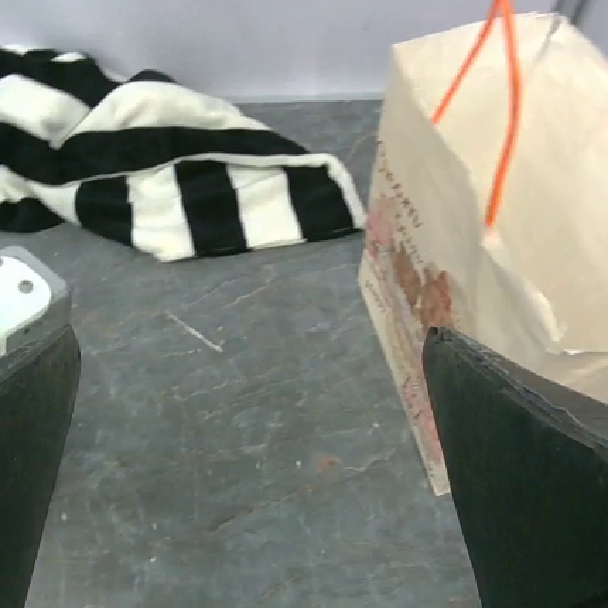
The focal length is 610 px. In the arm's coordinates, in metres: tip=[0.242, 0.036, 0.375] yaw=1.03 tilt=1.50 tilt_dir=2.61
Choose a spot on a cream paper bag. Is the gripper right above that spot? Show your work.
Cream paper bag: pixel (560, 243)
Going straight down, the gripper lands at: (276, 579)
Gap right in the image ≈ 0.190 m
Gap up in the image ≈ 0.170 m
Image right, in the arm's axes = (cos(yaw), sin(yaw)) = (cos(1.03), sin(1.03)) = (0.515, 0.857)
Image up, in the arm's axes = (-sin(yaw), cos(yaw)) = (-0.857, 0.515)
Move = gap right × image right + gap up × image up = 0.190 × (0.515, 0.857) + 0.170 × (-0.857, 0.515) = (-0.048, 0.250) m
Target = tip + move = (0.242, 0.036) + (-0.048, 0.250) = (0.194, 0.286) m
Length of the move = √((-0.048)² + 0.250²) = 0.255 m
Lined up (within 0.02 m)? 0.255 ≥ 0.02, so no
